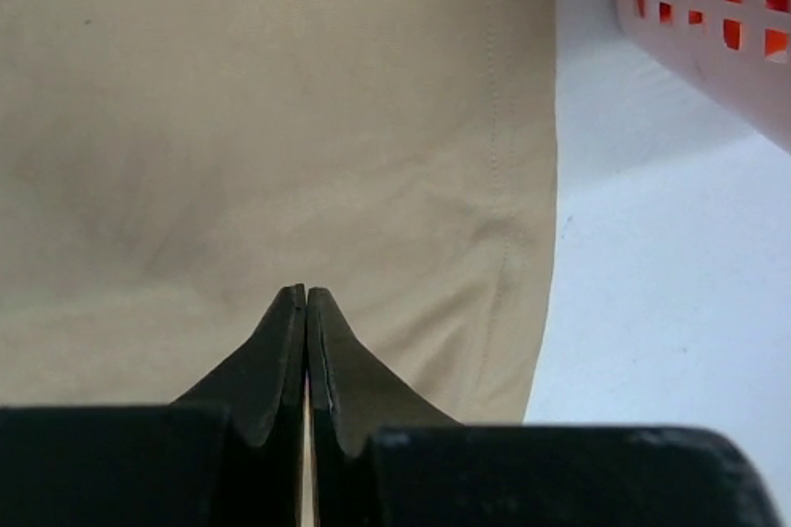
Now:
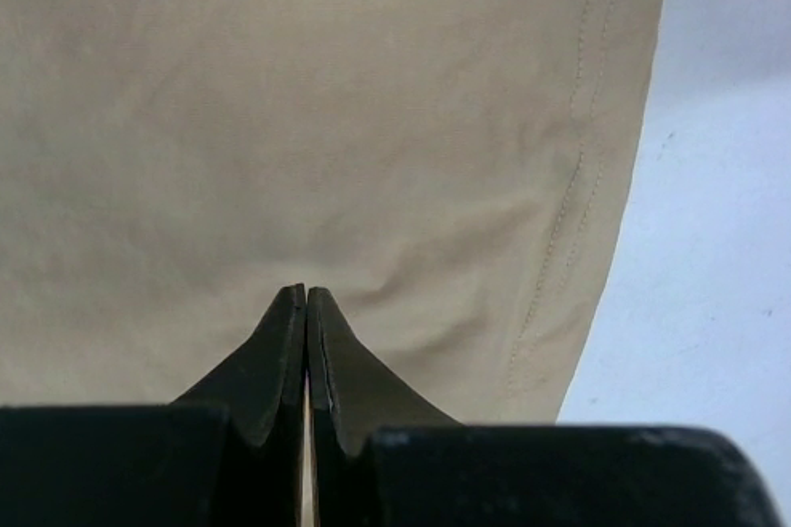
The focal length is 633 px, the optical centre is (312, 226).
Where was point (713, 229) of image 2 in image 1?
[621, 288]
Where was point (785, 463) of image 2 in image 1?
hidden
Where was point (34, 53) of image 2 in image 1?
[42, 221]
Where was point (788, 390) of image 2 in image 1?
[715, 412]
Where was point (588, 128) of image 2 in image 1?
[499, 222]
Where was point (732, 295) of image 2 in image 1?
[648, 339]
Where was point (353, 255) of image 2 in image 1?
hidden
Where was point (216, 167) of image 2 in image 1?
[194, 288]
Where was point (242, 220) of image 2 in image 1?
[219, 327]
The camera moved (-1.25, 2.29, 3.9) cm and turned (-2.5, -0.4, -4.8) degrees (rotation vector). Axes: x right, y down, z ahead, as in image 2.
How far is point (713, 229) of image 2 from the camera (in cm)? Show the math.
In image 1: (621, 288)
Lens distortion: small
Corrected for the turn = (621, 288) rotated by (2.5, 0.4, 4.8) degrees = (620, 286)
Disparity in x = 620 - 713 = -93 px
Pixels from centre = 620 - 312 = 308 px
Depth = (focal length · move right - pixels from centre · move ahead) / disparity = (633 · (-1.25) - 308 · 3.9) / (-93) = (-791.25 - 1201.2) / (-93) = -1992.45 / (-93) = 21.4 cm
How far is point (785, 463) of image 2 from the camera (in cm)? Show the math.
In image 1: hidden, so can't triangulate
Depth by eye ≈ 28.5 cm
